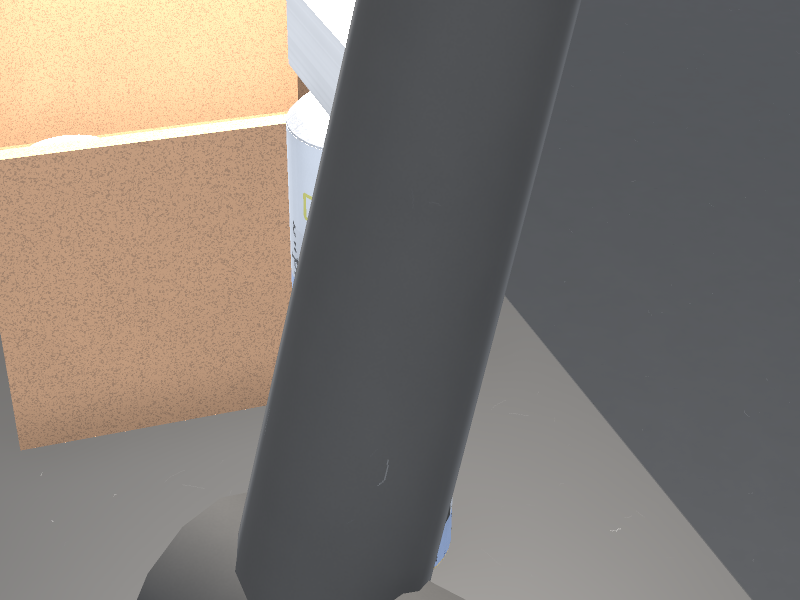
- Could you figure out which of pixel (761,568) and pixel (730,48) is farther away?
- Pixel (730,48).
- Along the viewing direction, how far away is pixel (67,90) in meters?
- 1.04 m.
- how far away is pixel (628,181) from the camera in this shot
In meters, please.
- 3.06 m.
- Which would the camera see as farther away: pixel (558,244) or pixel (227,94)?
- Pixel (558,244).
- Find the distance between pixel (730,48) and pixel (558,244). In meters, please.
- 1.19 m.
